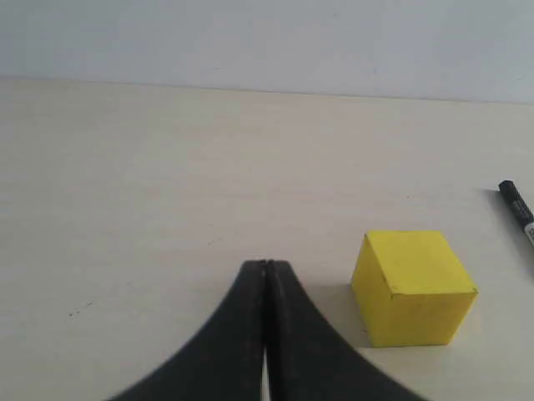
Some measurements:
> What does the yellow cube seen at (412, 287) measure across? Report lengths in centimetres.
Maybe 9.6 cm.
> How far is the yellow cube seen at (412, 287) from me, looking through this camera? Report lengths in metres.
0.269 m.
